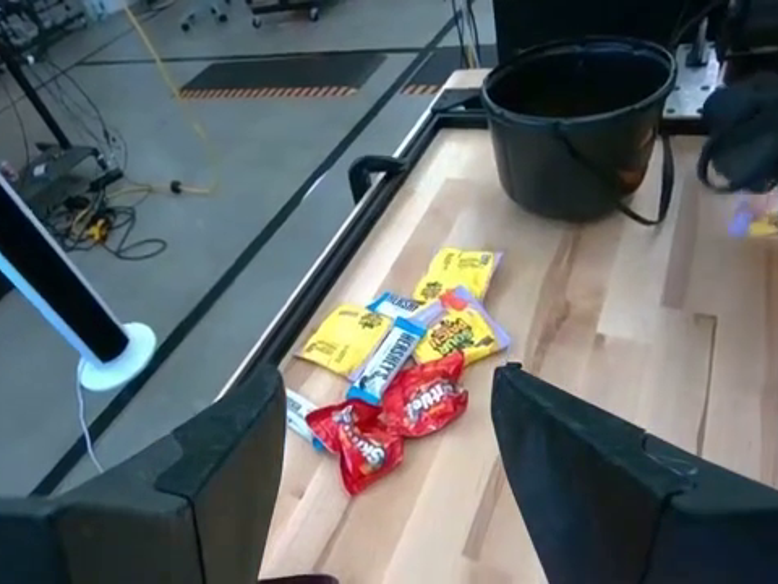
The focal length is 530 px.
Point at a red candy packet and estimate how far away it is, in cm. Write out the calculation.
Position in the image: (423, 398)
Opposite edges: (383, 413), (459, 387)
Size in the image = √((459 - 383)² + (413 - 387)²) = 80 px
True size ≈ 6.9 cm
Depth = focal length × true size / size in the image = 530 × 6.9 / 80 = 45.7 cm
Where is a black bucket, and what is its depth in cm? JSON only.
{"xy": [574, 98], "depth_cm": 58.3}
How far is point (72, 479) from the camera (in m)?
1.563
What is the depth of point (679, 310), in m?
0.452
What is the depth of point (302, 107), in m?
2.917
